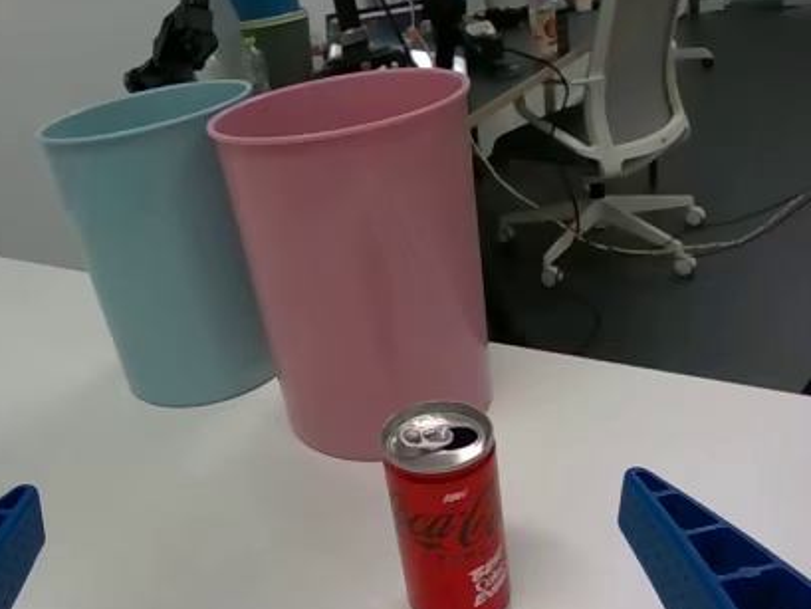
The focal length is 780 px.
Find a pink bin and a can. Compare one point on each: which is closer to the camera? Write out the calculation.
Pink bin: at (357, 256), depth ≈ 44.6 cm
Can: at (447, 522), depth ≈ 34.4 cm
Comparison: 34.4 < 44.6
Closer to the camera: can
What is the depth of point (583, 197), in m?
2.80
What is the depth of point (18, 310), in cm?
85.6
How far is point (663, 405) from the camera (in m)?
0.51
